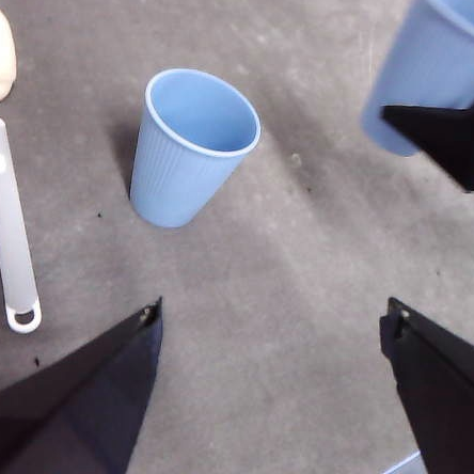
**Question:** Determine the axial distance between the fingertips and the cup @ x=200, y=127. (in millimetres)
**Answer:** 277mm

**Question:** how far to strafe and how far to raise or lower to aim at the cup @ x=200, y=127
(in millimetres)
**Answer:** 59mm to the left, 4mm up

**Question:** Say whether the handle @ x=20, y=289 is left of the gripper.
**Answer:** yes

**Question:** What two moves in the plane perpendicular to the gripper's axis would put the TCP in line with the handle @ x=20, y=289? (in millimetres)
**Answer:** 158mm to the left, 77mm down

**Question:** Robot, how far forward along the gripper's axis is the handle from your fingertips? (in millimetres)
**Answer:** 155mm

